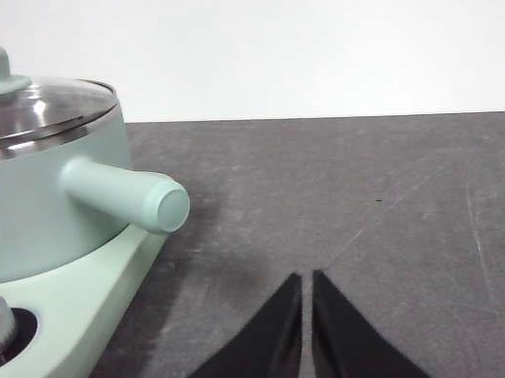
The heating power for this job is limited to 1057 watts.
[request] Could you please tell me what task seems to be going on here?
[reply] Unclear, possibly approaching a cooking pot
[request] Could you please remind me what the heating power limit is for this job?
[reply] The heating power limit is 1057 watts.
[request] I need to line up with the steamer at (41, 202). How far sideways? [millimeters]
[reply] Left 163 millimeters.
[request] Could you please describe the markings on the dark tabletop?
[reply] The dark grey surface has a mottled, stone-like look with a few thin, pale lines running across it.
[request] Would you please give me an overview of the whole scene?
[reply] A pale green cooking pot with a clear lid and a thick handle sits on a matching base at the left. The rest of the dark grey tabletop is mostly empty, with a plain white background behind it. Dark gripper fingers reach in from the bottom edge.
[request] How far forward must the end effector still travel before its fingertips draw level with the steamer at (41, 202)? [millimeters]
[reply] 143 millimeters.
